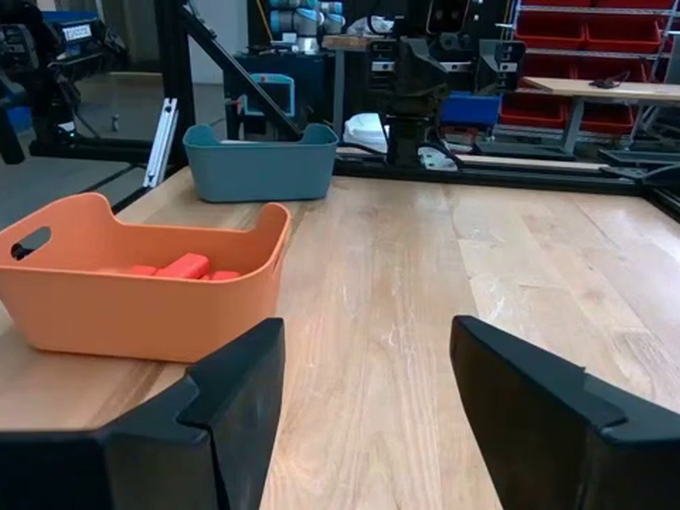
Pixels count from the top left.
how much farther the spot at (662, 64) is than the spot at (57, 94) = 261.7 cm
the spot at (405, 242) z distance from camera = 52.3 cm
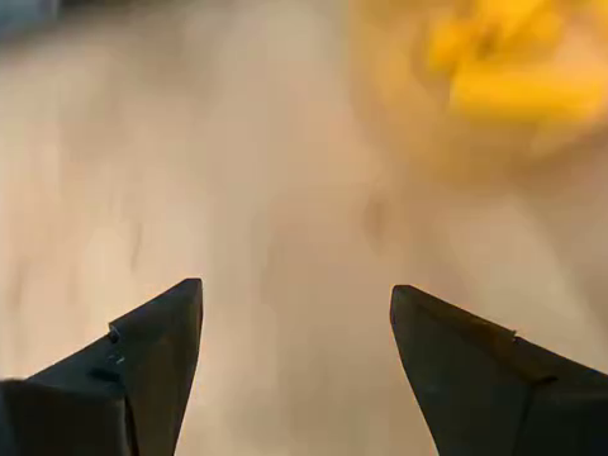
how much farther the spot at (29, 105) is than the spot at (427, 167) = 3.8 cm
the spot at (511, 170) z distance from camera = 21.6 cm
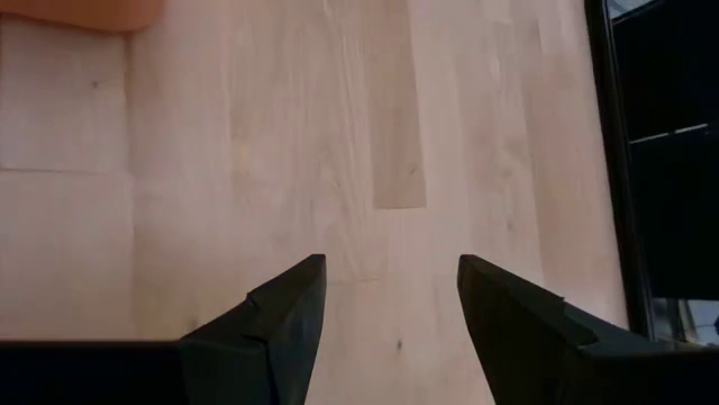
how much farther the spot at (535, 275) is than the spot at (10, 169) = 18.5 cm
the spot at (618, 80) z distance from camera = 44.3 cm
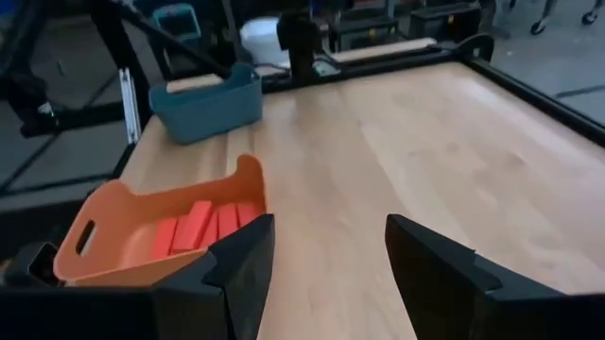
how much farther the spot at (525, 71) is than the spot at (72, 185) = 53.9 cm
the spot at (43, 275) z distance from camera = 33.1 cm
